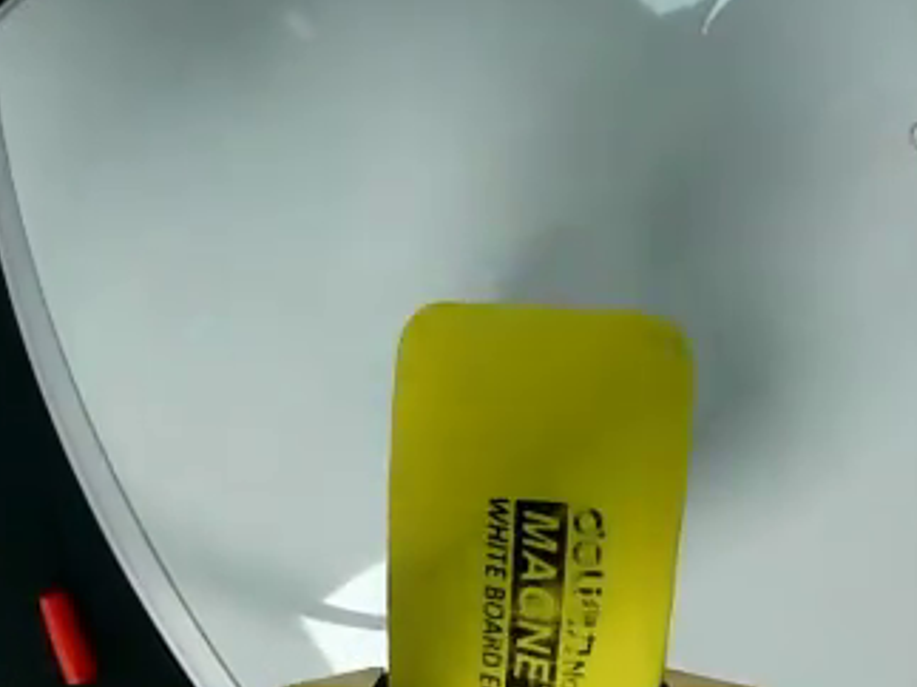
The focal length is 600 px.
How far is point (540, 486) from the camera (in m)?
0.088
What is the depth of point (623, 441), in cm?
8.9
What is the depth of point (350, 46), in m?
0.174
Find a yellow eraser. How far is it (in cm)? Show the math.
Pixel: (540, 418)
Endpoints: (389, 584), (672, 600)
Size in the image = √((672 − 389)² + (600 − 584)²) = 283 px
Actual size ≈ 4.3 cm
Depth = focal length × actual size / size in the image = 600 × 4.3 / 283 = 9.1 cm
